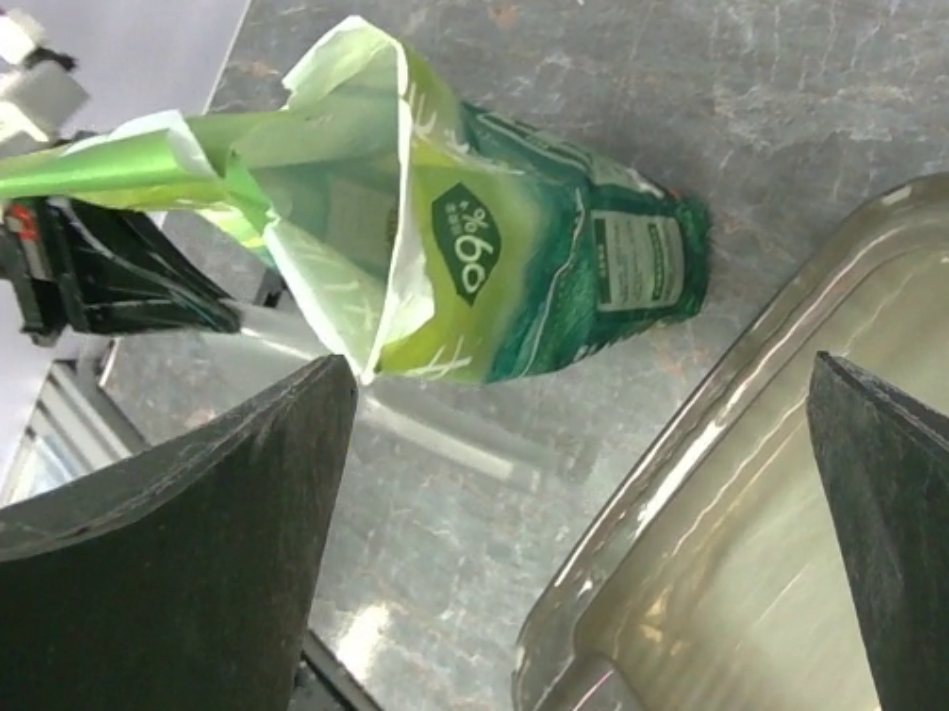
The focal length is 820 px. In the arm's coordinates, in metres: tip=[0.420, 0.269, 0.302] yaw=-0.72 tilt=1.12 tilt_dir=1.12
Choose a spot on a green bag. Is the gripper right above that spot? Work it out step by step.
Green bag: at (478, 253)
Going straight down, the gripper lands at: (872, 397)
Error right in the image ≈ -0.092 m
Error up in the image ≈ 0.049 m
Image right, in the arm's axes = (cos(yaw), sin(yaw)) = (cos(-0.72), sin(-0.72)) = (0.752, -0.659)
Image up, in the arm's axes = (-sin(yaw), cos(yaw)) = (0.659, 0.752)
Move = error right × image right + error up × image up = -0.092 × (0.752, -0.659) + 0.049 × (0.659, 0.752) = (-0.037, 0.097) m
Goal = tip + move = (0.420, 0.269) + (-0.037, 0.097) = (0.383, 0.366) m
Distance to move = √((-0.037)² + 0.097²) = 0.104 m
Lined up (within 0.02 m)? 0.104 ≥ 0.02, so no
